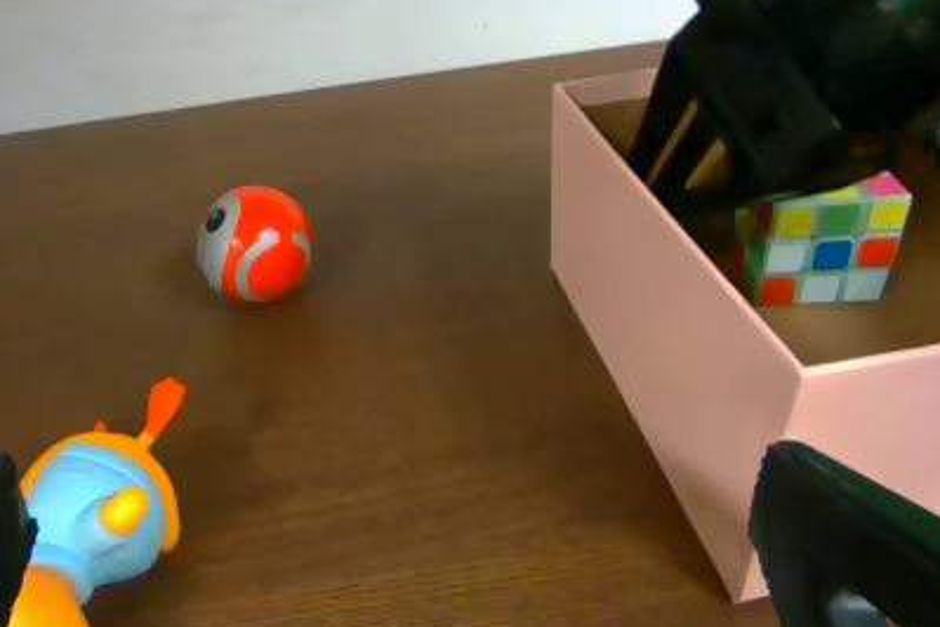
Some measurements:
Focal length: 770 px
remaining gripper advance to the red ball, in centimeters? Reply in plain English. 26.6 centimetres.
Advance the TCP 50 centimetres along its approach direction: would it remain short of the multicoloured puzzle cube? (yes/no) no
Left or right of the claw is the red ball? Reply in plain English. Easy: left.
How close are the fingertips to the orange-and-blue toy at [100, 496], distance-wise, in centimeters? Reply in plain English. About 18.9 centimetres from the orange-and-blue toy at [100, 496].
